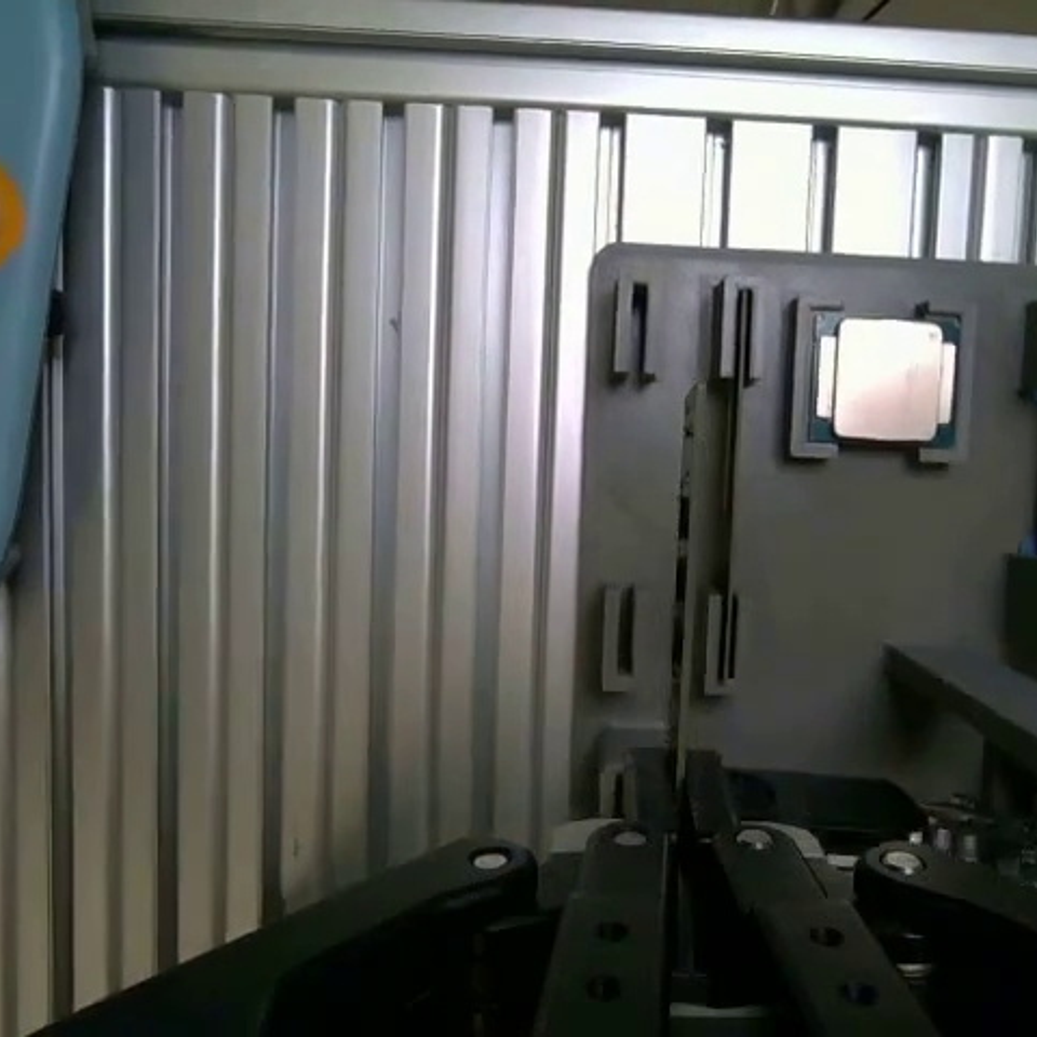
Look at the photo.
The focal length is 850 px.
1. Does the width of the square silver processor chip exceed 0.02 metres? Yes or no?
Yes.
